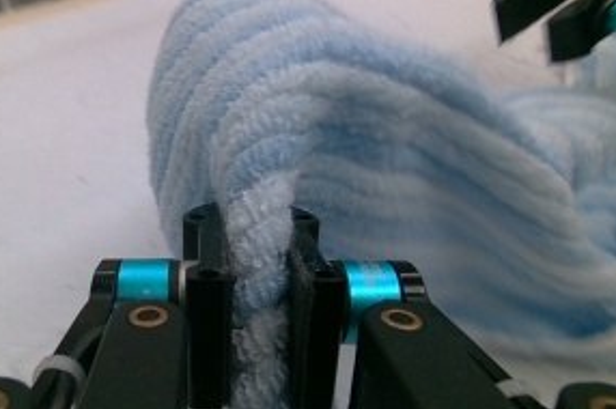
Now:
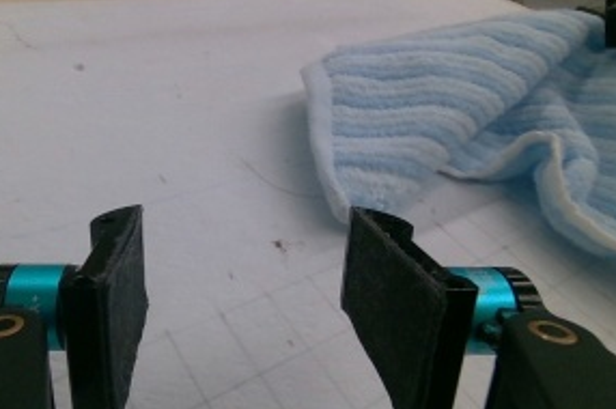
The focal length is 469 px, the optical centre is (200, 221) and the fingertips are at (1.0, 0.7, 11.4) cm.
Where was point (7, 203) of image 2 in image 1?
out of view
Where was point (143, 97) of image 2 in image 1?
[53, 113]
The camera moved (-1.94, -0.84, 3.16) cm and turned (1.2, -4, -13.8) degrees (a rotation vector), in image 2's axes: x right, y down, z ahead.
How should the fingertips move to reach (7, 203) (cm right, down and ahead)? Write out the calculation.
Same point in image 1: out of view, so can't triangulate
Estimated depth ≈ 17.8 cm
Right of the camera = (x − centre x) × depth / focal length = (7 − 200) × 17.8 / 469 = -7.3 cm
Down from the camera = (y − centre y) × depth / focal length = (203 − 221) × 17.8 / 469 = -0.7 cm
From the fingertips = (right, down, depth) − fingertips = (-7.3, -0.7, 17.8) − (1.0, 0.7, 11.4) = (-8.3, -1.4, 6.4) cm
Would closing now pinch that exact spot? no
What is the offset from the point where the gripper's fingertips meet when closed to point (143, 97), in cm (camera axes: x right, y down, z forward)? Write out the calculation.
Same point in image 1: (53, 113)
Lens distortion: small
Corrected for the turn = (53, 113) rotated by (-1.2, 4, 13.8) degrees = (117, 98)
Shift in x = 117 − 143 = -26 px
Pixels from centre = 117 − 200 = -83 px
Depth = (focal length × move right − pixels from centre × move ahead) / shift = (469 × (-1.94) − (-83) × 3.16) / (-26) = (-909.86 − (-262.28)) / (-26) = -647.58 / (-26) = 24.9 cm
Right of the camera = (x − centre x) × depth / focal length = (143 − 200) × 24.9 / 469 = -3.0 cm
Down from the camera = (y − centre y) × depth / focal length = (97 − 221) × 24.9 / 469 = -6.6 cm
From the fingertips = (right, down, depth) − fingertips = (-3.0, -6.6, 24.9) − (1.0, 0.7, 11.4) = (-4.0, -7.3, 13.5) cm
Would closing now pinch that exact spot? no
